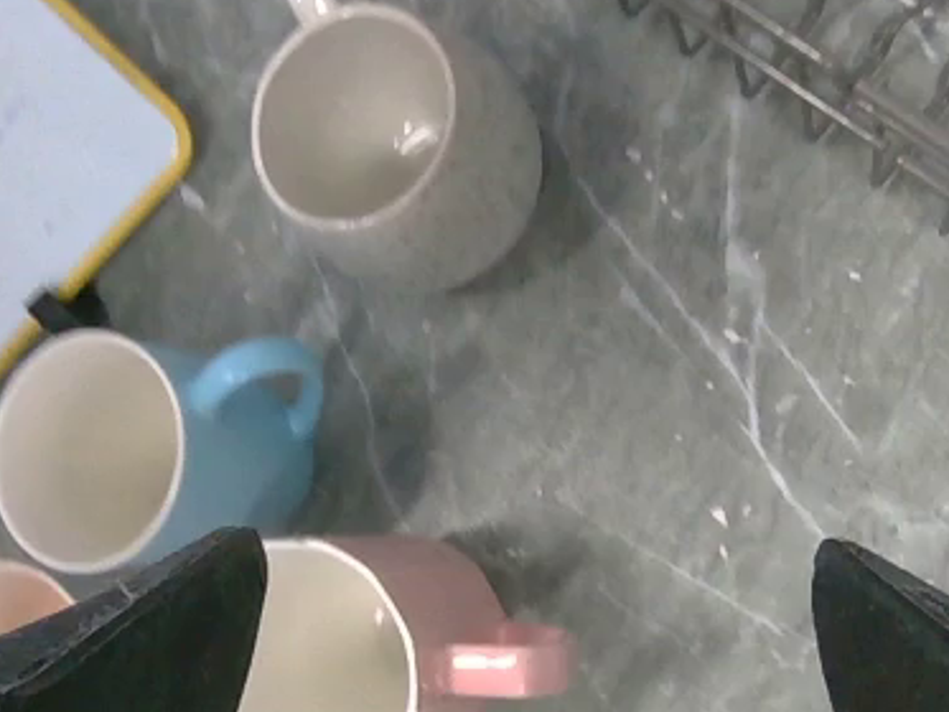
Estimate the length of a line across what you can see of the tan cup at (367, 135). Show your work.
Actual size ~ 10.6 cm
Opposite edges: (262, 73), (525, 227)
Apparent size = sqrt((525 - 262)**2 + (227 - 73)**2) = 305 px
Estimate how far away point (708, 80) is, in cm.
38.3
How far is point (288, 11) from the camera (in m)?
0.45
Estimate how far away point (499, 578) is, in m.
0.40
